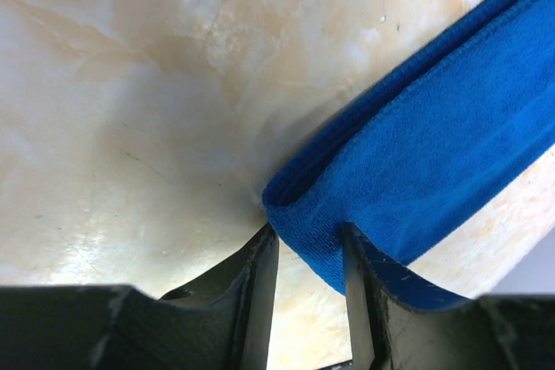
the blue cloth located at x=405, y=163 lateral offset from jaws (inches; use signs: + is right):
2
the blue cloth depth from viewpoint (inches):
7
